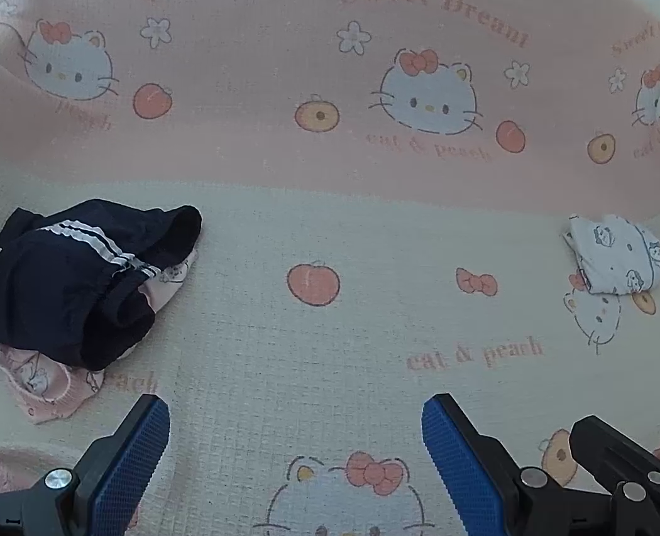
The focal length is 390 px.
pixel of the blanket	(302, 318)
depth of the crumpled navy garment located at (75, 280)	283 mm
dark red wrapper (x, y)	not in this picture
